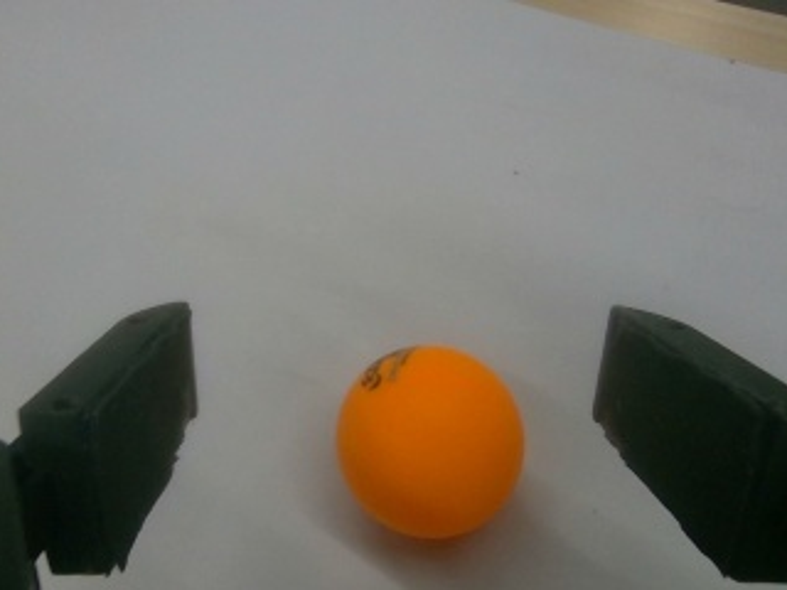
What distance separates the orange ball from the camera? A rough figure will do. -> 11 cm.
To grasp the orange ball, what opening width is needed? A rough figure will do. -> 4 cm.
